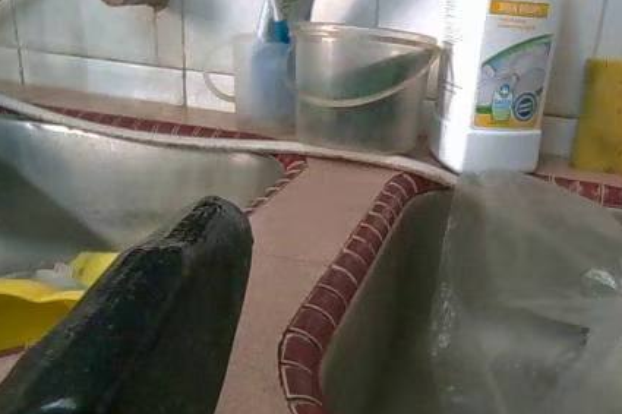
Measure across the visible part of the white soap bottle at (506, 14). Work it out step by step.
True span ≈ 8.4 cm
Endpoints: (446, 4), (559, 24)
Span in the image = √((559 - 446)² + (24 - 4)²) = 115 px
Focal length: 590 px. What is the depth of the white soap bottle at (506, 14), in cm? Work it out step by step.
Distance = focal length · true span / span in the image = 590 · 8.4 / 115 = 43.1 cm
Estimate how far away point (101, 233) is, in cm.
55.1
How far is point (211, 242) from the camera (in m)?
0.083
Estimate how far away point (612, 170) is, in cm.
49.2
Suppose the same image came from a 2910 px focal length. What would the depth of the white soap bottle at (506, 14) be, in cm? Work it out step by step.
Distance = focal length · true span / span in the image = 2910 · 8.4 / 115 = 212.6 cm
